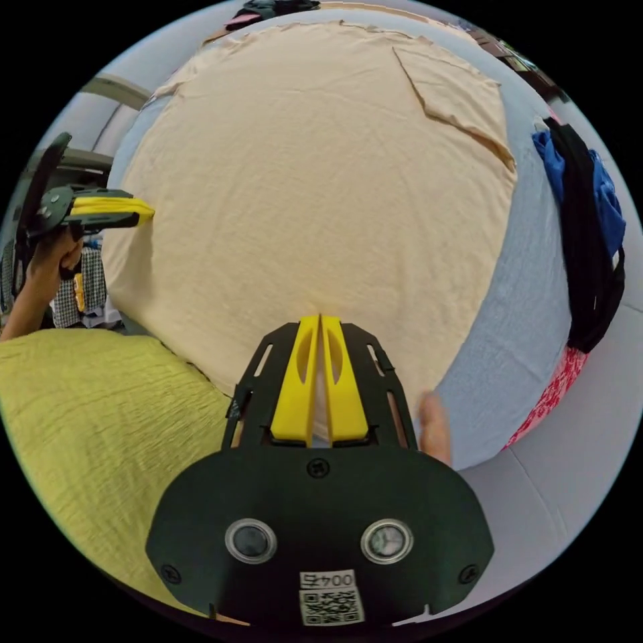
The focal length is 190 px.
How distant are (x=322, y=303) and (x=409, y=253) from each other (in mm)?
97

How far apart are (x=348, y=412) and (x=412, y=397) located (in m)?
0.165

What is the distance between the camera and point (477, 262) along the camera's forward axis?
0.150 metres

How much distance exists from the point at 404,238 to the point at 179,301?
0.857 feet

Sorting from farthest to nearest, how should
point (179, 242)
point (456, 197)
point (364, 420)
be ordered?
1. point (179, 242)
2. point (456, 197)
3. point (364, 420)

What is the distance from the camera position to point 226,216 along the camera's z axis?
0.535ft

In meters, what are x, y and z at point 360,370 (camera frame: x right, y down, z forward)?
(0.017, 0.020, 0.081)

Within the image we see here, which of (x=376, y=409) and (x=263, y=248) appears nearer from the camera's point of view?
(x=376, y=409)

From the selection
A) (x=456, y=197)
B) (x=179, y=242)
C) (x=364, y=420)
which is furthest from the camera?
(x=179, y=242)

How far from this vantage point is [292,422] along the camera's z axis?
62 millimetres

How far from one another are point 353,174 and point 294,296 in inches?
5.30

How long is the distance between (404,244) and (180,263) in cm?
25.0

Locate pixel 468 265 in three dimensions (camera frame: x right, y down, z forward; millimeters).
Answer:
(150, -62, 152)

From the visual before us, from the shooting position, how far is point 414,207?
146 millimetres

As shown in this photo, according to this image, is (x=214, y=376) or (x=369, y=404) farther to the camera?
(x=214, y=376)

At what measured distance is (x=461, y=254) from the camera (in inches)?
5.94

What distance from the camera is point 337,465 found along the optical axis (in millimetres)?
45

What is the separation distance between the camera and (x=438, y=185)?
13.6cm

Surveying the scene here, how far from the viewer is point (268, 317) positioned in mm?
186

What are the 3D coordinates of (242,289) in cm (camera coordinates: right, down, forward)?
(-8.3, -3.8, 18.1)

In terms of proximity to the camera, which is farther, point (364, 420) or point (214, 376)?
point (214, 376)

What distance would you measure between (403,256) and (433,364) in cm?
11.9

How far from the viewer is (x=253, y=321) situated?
0.188 metres
